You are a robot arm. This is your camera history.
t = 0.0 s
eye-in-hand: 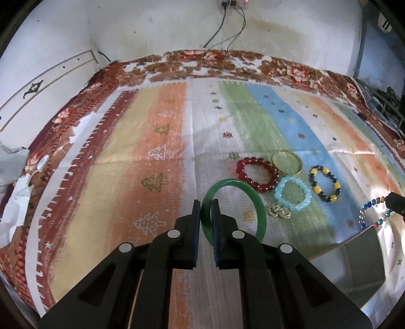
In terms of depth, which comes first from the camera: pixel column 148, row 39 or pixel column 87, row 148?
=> I'd say pixel column 87, row 148.
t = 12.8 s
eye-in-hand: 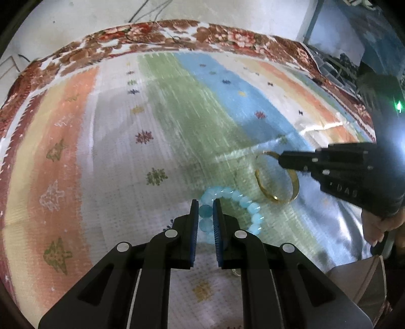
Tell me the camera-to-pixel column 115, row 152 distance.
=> I'd estimate 0.158 meters.
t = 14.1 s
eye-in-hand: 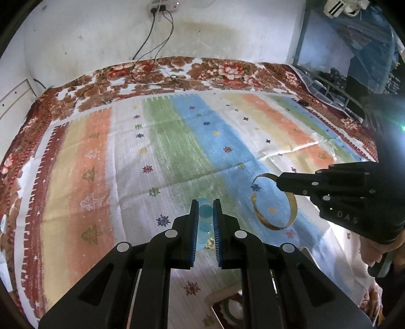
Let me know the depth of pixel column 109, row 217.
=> Roughly 0.221 meters from the viewpoint.
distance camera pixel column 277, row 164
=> 0.355 meters.
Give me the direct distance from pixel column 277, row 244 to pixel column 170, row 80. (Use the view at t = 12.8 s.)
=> Roughly 0.324 meters in a straight line.
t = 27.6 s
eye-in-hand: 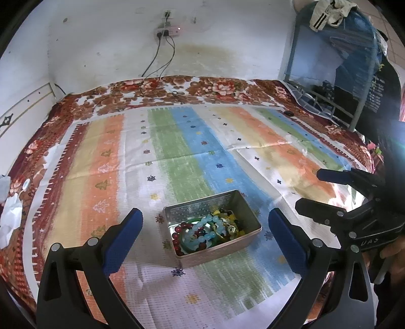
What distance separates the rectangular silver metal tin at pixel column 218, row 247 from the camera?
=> 0.202 meters or so.
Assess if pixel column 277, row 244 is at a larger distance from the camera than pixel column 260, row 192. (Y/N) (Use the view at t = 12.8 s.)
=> N
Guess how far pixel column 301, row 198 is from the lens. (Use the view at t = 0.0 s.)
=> It's about 0.215 meters away.
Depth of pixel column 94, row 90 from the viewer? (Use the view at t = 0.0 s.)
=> The camera is 0.532 meters from pixel column 94, row 90.
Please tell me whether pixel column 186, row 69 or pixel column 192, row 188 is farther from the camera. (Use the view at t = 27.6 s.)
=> That's pixel column 186, row 69.
